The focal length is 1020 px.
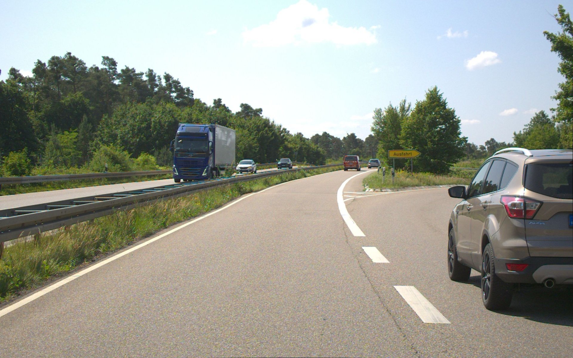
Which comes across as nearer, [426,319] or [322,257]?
[426,319]

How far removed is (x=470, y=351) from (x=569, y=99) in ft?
87.3

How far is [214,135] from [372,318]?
59.7 metres

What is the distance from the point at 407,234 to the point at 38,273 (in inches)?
434

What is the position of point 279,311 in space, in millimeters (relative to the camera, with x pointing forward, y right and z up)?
(10577, -50, -1394)

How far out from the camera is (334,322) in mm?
10007

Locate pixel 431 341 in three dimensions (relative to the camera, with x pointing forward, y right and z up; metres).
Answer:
(8.87, 1.27, -1.43)

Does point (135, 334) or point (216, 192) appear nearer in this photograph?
point (135, 334)

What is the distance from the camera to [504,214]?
10386 mm

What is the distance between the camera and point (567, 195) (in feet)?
30.5

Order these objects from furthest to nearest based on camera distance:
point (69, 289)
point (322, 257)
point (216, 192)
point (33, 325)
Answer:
point (216, 192) → point (322, 257) → point (69, 289) → point (33, 325)

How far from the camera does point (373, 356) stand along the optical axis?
26.8 feet

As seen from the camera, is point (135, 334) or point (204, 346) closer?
point (204, 346)

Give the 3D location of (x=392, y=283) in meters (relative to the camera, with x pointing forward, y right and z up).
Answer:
(13.01, 1.37, -1.37)

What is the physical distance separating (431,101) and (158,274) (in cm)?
6183

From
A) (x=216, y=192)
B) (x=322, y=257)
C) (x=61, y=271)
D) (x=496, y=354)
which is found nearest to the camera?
(x=496, y=354)

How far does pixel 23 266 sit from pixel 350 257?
19.6 ft

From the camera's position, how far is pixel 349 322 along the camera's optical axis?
9792mm

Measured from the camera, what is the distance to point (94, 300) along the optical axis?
1137cm

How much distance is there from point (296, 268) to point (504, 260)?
189 inches

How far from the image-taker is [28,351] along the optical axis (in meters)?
8.29

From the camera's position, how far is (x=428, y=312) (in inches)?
416

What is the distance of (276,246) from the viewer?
18.7 metres
